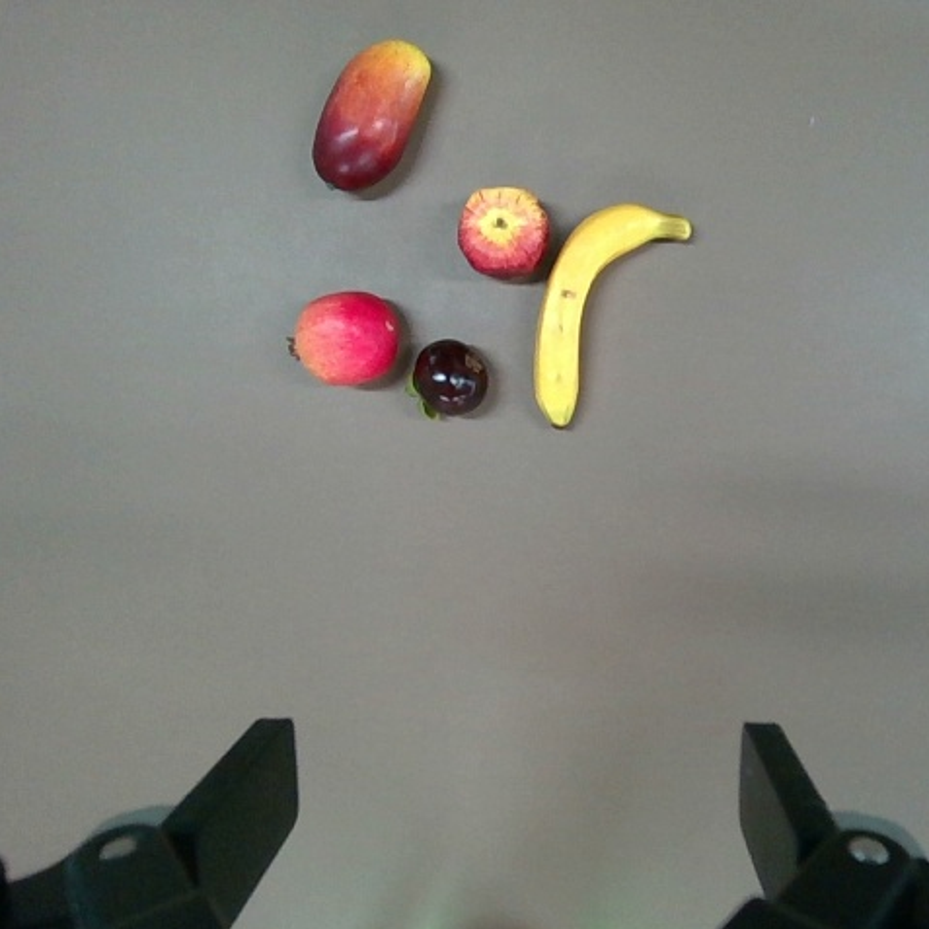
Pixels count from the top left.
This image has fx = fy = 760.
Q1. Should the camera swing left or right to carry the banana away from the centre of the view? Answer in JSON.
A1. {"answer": "left"}

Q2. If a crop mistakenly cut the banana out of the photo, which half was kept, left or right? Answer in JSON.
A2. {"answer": "left"}

